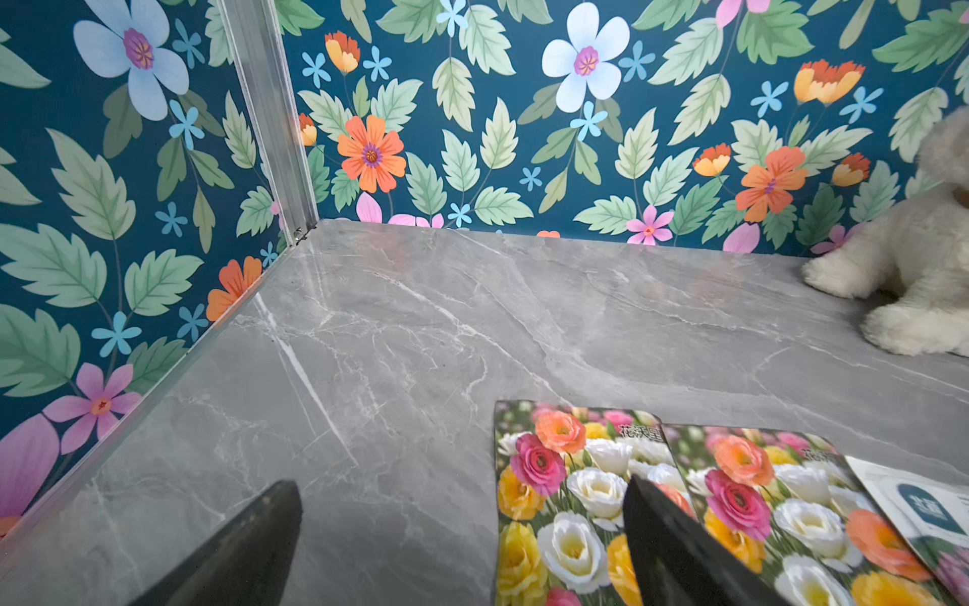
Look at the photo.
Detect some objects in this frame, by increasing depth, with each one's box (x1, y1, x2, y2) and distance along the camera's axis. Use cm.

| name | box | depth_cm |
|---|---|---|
| floral seed packet | [664, 425, 955, 606] | 19.5 |
| floral seed packet | [495, 401, 693, 606] | 20.6 |

